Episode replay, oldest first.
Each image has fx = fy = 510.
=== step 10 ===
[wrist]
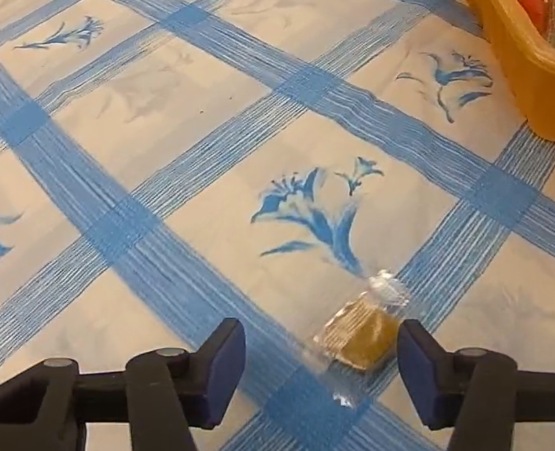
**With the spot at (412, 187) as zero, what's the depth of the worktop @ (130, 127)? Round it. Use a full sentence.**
Along the optical axis, the worktop @ (130, 127) is offset behind the spot at (412, 187) by 4 centimetres.

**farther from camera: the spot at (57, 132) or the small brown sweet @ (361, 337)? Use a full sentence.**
Between the spot at (57, 132) and the small brown sweet @ (361, 337), the one lying at greater depth is the spot at (57, 132).

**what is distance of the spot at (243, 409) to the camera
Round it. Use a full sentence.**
The range from the camera to the spot at (243, 409) is 17 centimetres.

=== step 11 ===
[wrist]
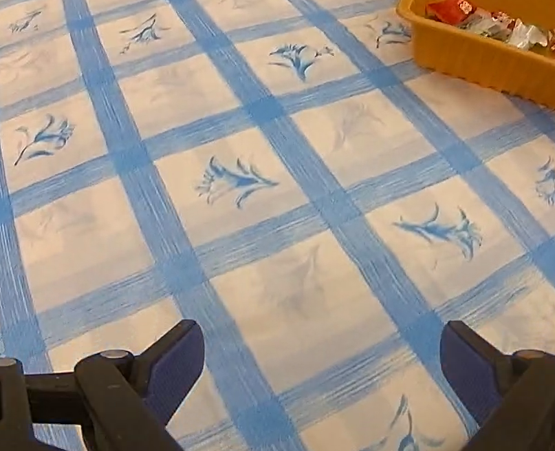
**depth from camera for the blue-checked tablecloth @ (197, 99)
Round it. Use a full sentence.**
The distance from the camera to the blue-checked tablecloth @ (197, 99) is 43 centimetres.

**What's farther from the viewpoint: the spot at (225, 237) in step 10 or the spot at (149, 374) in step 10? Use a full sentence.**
Between the spot at (225, 237) in step 10 and the spot at (149, 374) in step 10, the more distant from the lens is the spot at (225, 237) in step 10.

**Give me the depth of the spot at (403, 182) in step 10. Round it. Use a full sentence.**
The spot at (403, 182) in step 10 has a depth from the camera of 22 centimetres.

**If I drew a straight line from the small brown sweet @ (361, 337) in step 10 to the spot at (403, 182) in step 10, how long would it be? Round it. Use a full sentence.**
The small brown sweet @ (361, 337) in step 10 and the spot at (403, 182) in step 10 sit about 8 centimetres from each other.

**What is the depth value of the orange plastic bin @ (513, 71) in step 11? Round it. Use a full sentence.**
The distance between the camera and the orange plastic bin @ (513, 71) in step 11 comes out to 43 centimetres.

